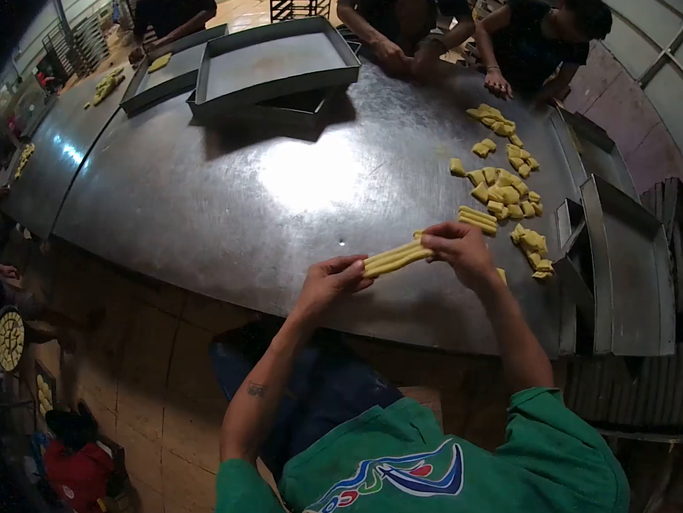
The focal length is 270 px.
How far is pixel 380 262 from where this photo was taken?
0.424 meters

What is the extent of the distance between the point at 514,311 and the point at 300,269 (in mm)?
368

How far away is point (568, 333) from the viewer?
16.92 inches

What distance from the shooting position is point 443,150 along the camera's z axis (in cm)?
61.0

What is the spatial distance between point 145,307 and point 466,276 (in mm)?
1632

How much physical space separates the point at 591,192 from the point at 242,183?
2.578 feet

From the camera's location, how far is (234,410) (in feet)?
1.039

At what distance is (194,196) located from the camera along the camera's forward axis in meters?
0.551

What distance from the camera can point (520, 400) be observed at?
0.877ft

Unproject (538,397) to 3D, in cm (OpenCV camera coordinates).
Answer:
(26.0, 19.1, 25.9)

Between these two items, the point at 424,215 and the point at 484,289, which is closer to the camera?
the point at 484,289

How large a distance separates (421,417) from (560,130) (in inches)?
42.66

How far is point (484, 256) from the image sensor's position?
343mm

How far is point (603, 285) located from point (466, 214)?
13.39 inches

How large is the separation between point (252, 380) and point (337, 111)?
0.620 metres

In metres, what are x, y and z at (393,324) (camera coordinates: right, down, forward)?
(0.092, 0.123, 0.473)

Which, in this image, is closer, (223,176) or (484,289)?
(484,289)

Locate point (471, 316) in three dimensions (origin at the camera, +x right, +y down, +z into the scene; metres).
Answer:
(0.252, 0.117, 0.480)

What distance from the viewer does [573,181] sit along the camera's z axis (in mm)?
603

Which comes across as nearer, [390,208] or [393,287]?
[393,287]

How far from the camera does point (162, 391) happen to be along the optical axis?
128.5cm
